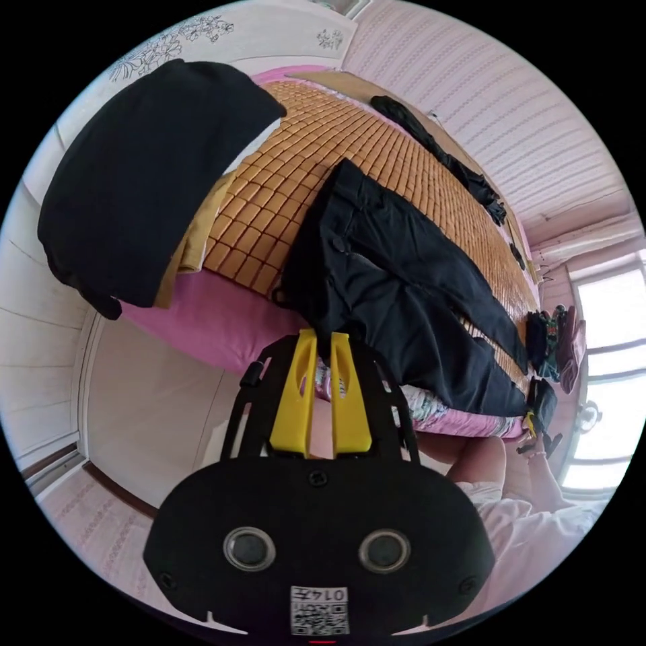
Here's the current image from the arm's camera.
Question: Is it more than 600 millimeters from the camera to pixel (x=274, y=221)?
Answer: nope

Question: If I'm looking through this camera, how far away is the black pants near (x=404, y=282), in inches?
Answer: Maybe 11.8 inches.

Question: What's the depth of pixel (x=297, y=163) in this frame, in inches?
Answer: Close to 11.4 inches.

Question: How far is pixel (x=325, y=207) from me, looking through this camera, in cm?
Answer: I'd say 26.9 centimeters.

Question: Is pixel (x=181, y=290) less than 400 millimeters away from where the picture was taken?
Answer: yep

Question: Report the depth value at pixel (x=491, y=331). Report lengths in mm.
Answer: It's about 443 millimeters away.

